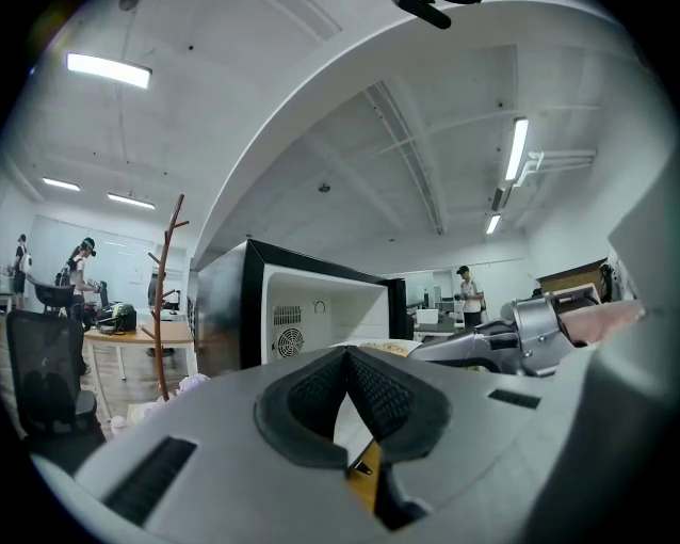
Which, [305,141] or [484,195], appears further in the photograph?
[484,195]

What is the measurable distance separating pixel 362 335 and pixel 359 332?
1.4cm

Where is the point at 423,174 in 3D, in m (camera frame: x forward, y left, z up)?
(2.391, -1.481, 1.730)

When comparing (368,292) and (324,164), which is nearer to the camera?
(368,292)

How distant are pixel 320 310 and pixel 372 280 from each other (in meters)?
0.215

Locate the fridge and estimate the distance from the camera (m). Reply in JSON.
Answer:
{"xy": [228, 308], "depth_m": 0.152}

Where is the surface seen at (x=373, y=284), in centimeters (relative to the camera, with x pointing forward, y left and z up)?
(37.5, -8.0, -2.9)

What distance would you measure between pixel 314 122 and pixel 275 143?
29.7 centimetres

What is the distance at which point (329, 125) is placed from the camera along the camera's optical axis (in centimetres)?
168.4

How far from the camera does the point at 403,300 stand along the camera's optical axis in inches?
17.16

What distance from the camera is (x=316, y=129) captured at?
1739mm

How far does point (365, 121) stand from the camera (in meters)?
1.608

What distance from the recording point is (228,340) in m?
0.145

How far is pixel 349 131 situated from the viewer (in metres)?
1.777

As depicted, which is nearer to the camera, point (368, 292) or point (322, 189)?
point (368, 292)

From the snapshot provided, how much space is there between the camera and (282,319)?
1.278 ft

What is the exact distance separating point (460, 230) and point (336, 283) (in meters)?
5.757

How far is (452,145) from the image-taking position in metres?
1.773
